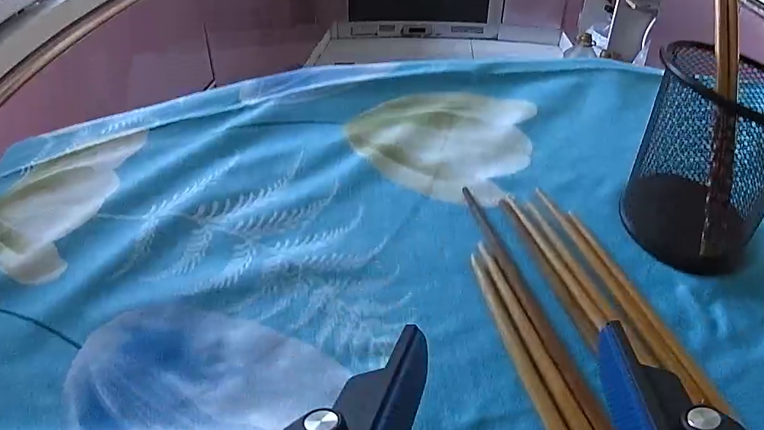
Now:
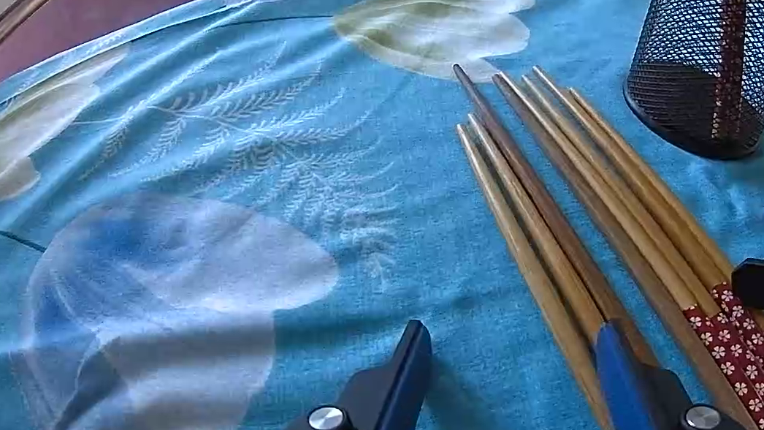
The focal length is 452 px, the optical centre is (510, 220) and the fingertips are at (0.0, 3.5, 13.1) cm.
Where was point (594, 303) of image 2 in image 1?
[592, 429]
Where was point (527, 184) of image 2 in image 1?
[532, 315]
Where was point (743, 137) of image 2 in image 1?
[730, 251]
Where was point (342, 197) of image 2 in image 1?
[368, 326]
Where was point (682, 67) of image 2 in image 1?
[675, 182]
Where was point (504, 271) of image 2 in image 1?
[514, 397]
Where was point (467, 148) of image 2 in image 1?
[479, 278]
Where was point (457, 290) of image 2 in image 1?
[473, 414]
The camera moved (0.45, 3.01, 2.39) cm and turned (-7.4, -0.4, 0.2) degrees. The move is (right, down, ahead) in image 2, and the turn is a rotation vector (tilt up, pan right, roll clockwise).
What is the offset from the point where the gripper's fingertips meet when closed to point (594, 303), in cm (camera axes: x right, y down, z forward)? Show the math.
Match in image 1: (592, 429)
Lens distortion: too large to triangulate
Estimated depth ≈ 14.1 cm
Right of the camera = (x - centre x) · depth / focal length = (594 - 510) · 14.1 / 452 = 2.6 cm
Down from the camera = (y - centre y) · depth / focal length = (303 - 220) · 14.1 / 452 = 2.6 cm
Offset = (right, down, depth) - fingertips = (2.6, 2.6, 14.1) - (0.0, 3.5, 13.1) = (2.6, -0.9, 1.0) cm
Between the fingers? maybe
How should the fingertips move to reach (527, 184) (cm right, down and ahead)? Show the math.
Match in image 1: (532, 315)
Lens distortion: small
Corrected for the turn = (532, 315) rotated by (7.4, 0.4, -0.2) degrees = (535, 255)
Shift in y = 255 - 184 = 71 px
Pixels from centre = 255 - 220 = 35 px
Depth = (focal length · move down - pixels from centre · move ahead) / shift = (452 · 3.01 - 35 · 2.39) / 71 = (1360.52 - 83.65) / 71 = 1276.87 / 71 = 18.0 cm
Right of the camera = (x - centre x) · depth / focal length = (527 - 510) · 18.0 / 452 = 0.7 cm
Down from the camera = (y - centre y) · depth / focal length = (184 - 220) · 18.0 / 452 = -1.4 cm
Offset = (right, down, depth) - fingertips = (0.7, -1.4, 18.0) - (0.0, 3.5, 13.1) = (0.7, -4.9, 4.9) cm
Between the fingers? no
